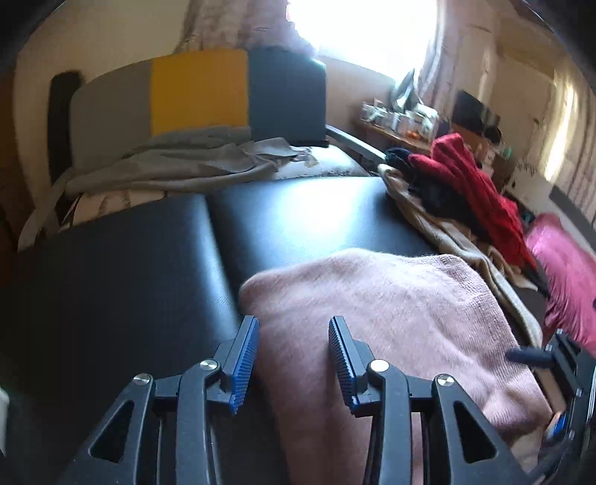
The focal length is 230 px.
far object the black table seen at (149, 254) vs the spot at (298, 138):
The spot at (298, 138)
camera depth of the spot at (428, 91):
975 millimeters
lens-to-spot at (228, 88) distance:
636 millimeters
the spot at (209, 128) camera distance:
642 millimeters
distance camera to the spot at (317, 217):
353 millimeters
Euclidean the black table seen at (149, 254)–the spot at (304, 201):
257 millimeters
